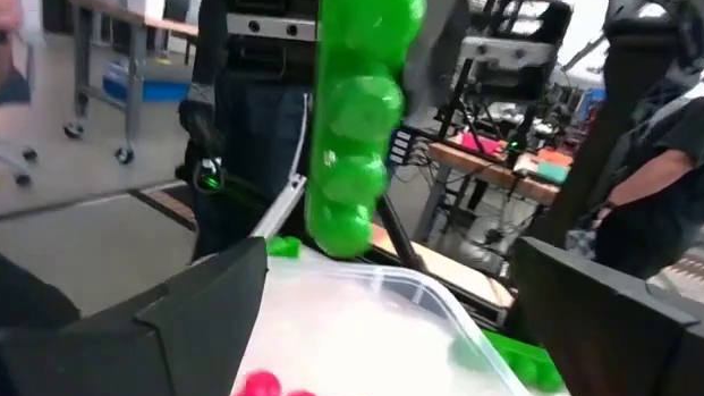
Question: What depth does the camera see pixel <157, 259> at?
Answer: 6.4 ft

Question: The studded green block at pixel <358, 118> is how far from the camera?
Answer: 0.4 ft

Question: Let me know the depth of pixel <169, 215>.
Answer: 7.9 ft

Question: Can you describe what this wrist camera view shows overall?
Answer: The view looks past two dark gripper fingers toward a clear plastic bin, with bright green bumpy pieces and some small red rounded items around it. Behind it is a busy workshop or lab with wheeled tables, cables, black equipment and a person in dark clothing on the right. Parts of the picture are blurry.

Question: Distance of pixel <137, 41> from the lens?
Answer: 10.0 ft

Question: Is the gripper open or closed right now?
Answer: Open

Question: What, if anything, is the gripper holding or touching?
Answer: The gripper does not appear to be holding anything between its fingers.

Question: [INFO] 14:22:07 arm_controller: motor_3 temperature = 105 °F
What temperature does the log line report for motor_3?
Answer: The log line reports 105 °F for motor_3.

